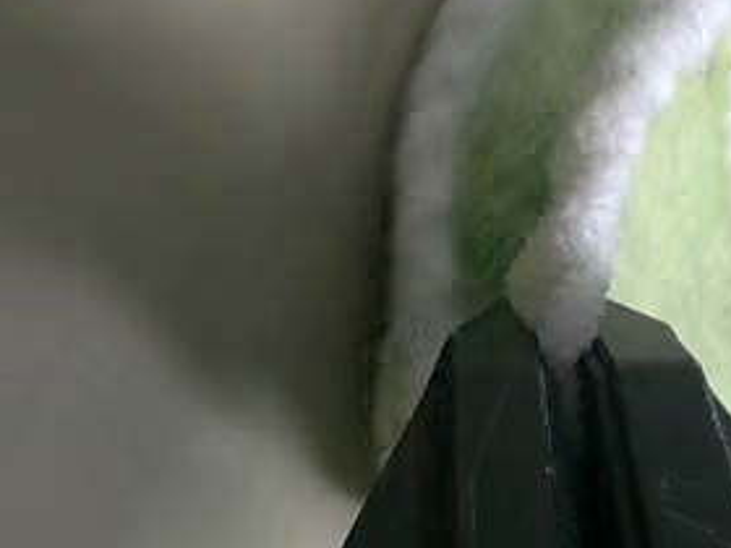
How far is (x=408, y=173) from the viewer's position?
0.349 ft

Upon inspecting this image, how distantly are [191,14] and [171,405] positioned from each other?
0.033 m

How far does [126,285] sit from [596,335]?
0.038 metres

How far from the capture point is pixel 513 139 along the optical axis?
0.109m

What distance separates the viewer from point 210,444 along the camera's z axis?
0.094 meters

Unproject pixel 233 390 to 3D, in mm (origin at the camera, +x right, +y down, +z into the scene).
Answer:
(-12, 11, 96)

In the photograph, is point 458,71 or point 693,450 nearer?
point 693,450

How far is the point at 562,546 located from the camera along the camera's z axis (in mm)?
64

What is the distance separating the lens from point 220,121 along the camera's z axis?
0.092 metres

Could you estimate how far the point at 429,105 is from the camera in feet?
0.352

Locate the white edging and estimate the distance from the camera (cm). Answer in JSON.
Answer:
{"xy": [588, 241], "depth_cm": 8.6}

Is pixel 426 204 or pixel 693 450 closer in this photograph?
pixel 693 450

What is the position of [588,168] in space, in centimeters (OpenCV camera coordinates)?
(2.0, -1.0, 9.2)

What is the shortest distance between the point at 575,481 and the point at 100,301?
0.040 m

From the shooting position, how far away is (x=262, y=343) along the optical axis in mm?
99

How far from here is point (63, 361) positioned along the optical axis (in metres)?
0.082

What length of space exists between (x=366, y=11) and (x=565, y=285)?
0.041 metres
